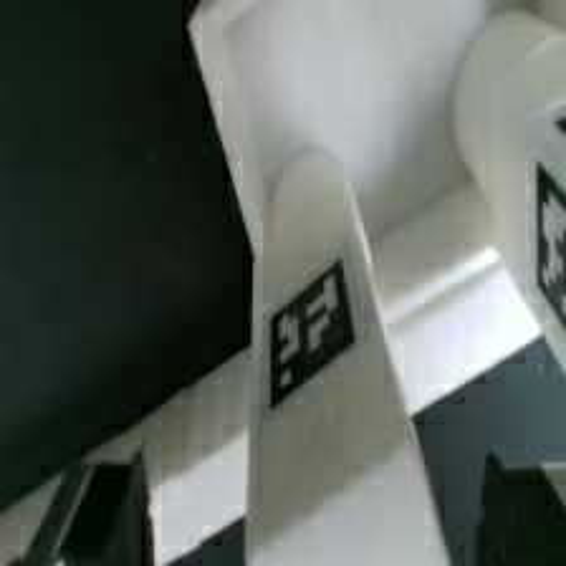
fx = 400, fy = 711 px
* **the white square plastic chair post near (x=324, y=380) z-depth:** 7.9 centimetres
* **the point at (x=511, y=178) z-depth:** 10.3 centimetres
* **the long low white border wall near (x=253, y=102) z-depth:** 13.1 centimetres
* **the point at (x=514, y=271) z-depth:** 11.0 centimetres
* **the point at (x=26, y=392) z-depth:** 16.6 centimetres
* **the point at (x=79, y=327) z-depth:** 15.8 centimetres
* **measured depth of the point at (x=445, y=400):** 17.4 centimetres
